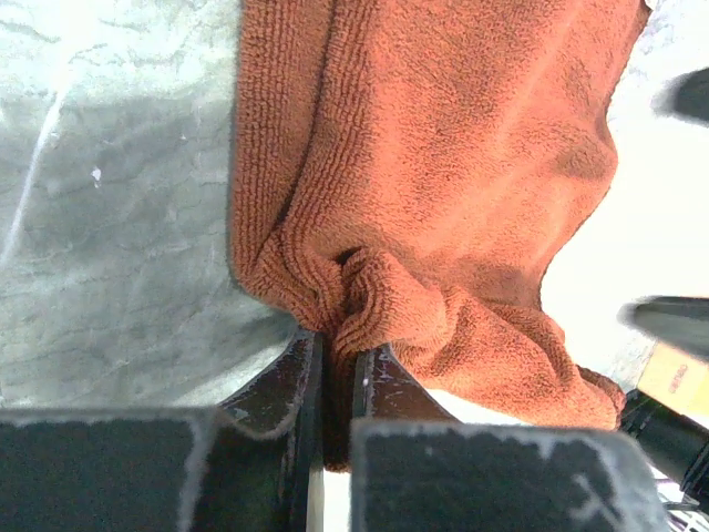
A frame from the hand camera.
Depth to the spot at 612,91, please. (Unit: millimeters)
200 mm
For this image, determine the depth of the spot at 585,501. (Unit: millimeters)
30 mm
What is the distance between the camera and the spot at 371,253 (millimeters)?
137 mm
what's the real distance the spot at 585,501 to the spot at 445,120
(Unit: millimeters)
127 mm
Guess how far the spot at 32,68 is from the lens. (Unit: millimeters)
88 mm
